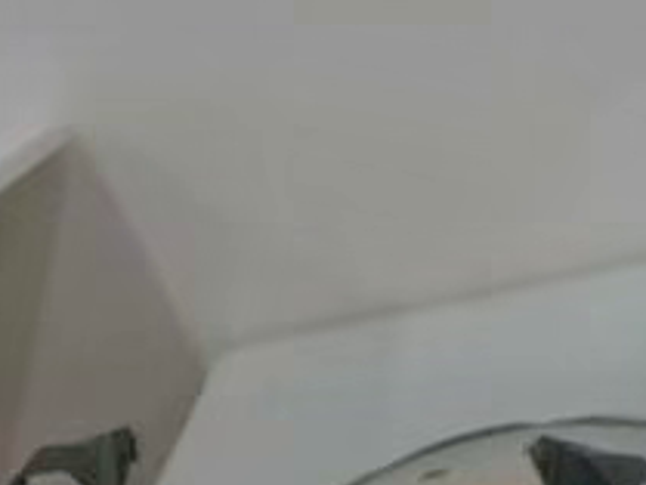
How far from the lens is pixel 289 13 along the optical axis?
706 millimetres

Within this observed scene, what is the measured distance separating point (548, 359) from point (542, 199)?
0.14 meters

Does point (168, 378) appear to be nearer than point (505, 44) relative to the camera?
No

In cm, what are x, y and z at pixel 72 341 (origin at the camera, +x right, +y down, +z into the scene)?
(-20.1, 7.8, 81.5)

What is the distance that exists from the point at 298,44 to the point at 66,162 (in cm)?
20.0

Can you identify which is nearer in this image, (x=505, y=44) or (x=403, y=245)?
(x=505, y=44)

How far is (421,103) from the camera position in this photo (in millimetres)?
714

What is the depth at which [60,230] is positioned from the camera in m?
0.78

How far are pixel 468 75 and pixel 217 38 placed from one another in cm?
17.8

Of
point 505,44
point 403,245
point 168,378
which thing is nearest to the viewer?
point 505,44

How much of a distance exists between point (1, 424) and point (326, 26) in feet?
1.42

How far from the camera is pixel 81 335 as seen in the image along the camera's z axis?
2.664ft

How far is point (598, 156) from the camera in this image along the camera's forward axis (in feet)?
2.33

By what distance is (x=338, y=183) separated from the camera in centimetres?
74.0

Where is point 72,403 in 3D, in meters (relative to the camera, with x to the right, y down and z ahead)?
(-0.206, 0.131, 0.834)

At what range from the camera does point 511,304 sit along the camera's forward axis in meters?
0.71

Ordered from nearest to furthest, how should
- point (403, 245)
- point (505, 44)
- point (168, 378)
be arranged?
point (505, 44) → point (403, 245) → point (168, 378)

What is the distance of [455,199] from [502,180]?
3.5 centimetres

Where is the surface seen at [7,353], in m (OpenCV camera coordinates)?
(-0.258, 0.090, 0.827)

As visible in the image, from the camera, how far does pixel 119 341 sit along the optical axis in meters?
0.81

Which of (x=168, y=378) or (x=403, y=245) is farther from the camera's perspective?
(x=168, y=378)

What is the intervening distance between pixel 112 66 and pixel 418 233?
25.4cm

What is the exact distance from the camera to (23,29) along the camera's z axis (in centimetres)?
73.4
